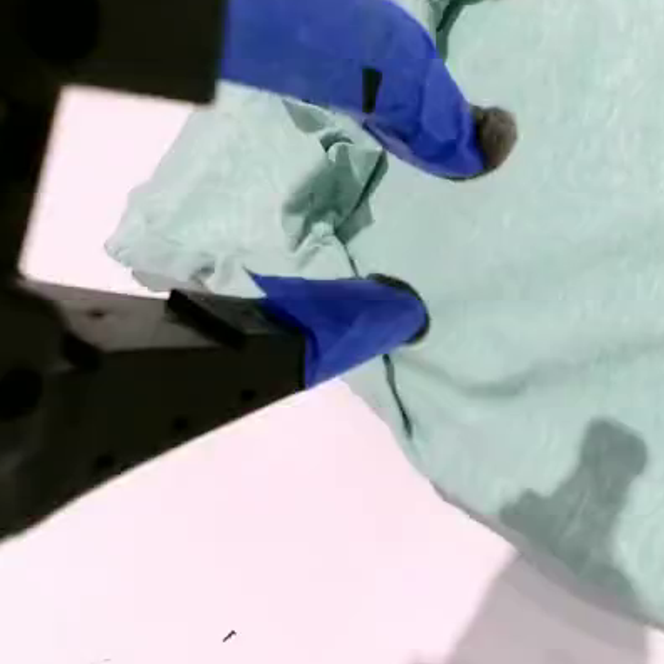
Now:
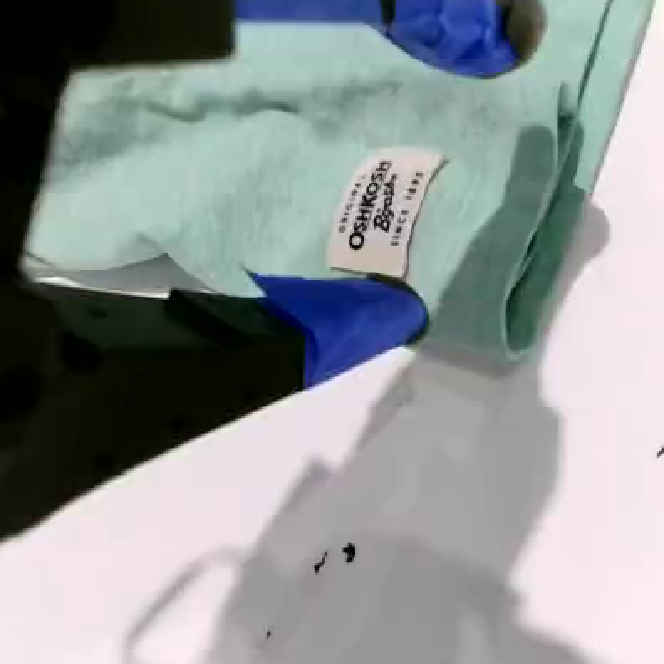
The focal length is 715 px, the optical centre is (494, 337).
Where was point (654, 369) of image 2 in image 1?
out of view
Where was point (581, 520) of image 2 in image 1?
out of view
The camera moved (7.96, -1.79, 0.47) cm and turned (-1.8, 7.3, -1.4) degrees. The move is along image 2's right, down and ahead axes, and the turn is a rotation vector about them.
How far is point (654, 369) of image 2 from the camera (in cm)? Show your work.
Match in image 1: out of view, so can't triangulate
Estimated depth ≈ 12.3 cm
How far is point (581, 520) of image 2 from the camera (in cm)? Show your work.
Match in image 1: out of view, so can't triangulate
Estimated depth ≈ 12.2 cm
